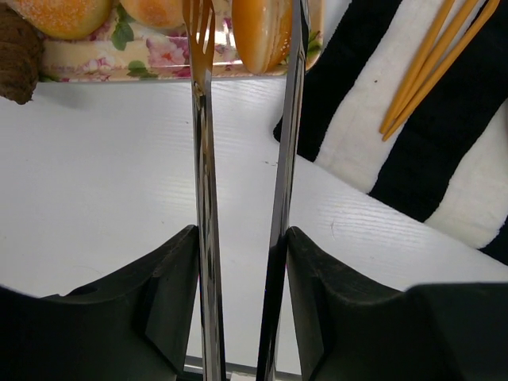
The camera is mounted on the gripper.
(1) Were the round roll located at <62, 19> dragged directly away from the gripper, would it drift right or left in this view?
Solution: left
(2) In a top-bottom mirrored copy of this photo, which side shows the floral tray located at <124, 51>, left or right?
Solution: left
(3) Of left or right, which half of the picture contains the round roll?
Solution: left
